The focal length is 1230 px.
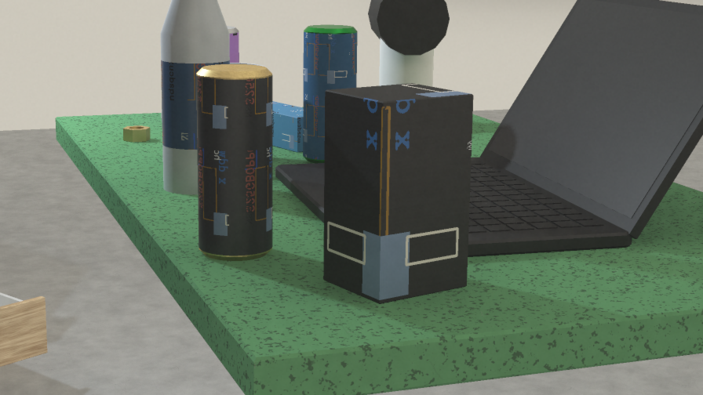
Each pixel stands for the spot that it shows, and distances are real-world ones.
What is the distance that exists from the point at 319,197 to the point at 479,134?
43.4cm

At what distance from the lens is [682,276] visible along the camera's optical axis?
84.6cm

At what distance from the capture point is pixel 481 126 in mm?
1463

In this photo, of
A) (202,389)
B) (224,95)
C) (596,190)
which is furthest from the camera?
(202,389)

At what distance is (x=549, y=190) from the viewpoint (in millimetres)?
1053

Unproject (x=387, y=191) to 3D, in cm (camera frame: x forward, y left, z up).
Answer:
(76.1, -2.3, 0.4)

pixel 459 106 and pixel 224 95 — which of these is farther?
pixel 224 95

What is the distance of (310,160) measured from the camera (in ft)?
4.020

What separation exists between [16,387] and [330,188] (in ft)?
6.195

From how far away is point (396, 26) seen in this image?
1.387 m

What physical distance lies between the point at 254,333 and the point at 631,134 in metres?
0.408

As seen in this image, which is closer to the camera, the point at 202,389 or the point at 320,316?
the point at 320,316

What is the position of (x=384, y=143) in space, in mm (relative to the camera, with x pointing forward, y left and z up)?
(752, -20, 33)

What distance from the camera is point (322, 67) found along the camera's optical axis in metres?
1.197

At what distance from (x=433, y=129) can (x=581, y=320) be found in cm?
14.9

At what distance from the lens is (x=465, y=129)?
788mm

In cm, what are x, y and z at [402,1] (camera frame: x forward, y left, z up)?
(138.1, -5.7, 22.0)

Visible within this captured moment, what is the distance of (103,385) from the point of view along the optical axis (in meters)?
2.543

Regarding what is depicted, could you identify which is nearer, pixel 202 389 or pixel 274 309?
pixel 274 309

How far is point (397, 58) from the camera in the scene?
4.634 ft

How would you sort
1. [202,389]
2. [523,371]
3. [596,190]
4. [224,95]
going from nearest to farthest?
[523,371] < [224,95] < [596,190] < [202,389]

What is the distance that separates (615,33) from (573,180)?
0.515 feet

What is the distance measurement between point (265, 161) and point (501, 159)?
0.363 meters
